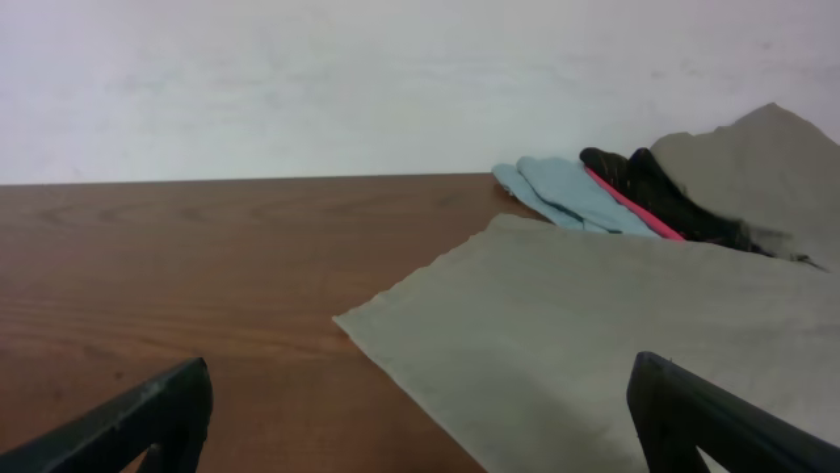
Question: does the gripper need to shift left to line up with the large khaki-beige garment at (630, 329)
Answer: nope

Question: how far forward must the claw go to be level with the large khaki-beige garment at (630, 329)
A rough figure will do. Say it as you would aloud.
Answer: twenty centimetres

